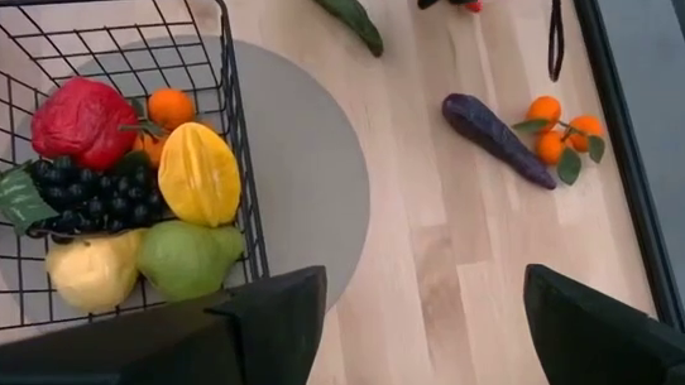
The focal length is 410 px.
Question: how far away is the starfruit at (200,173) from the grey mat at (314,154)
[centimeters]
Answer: 13.5 cm

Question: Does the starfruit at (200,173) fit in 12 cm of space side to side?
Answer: yes

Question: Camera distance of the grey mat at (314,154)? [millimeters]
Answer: 468 mm

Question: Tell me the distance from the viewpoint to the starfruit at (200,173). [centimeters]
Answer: 37.3 cm

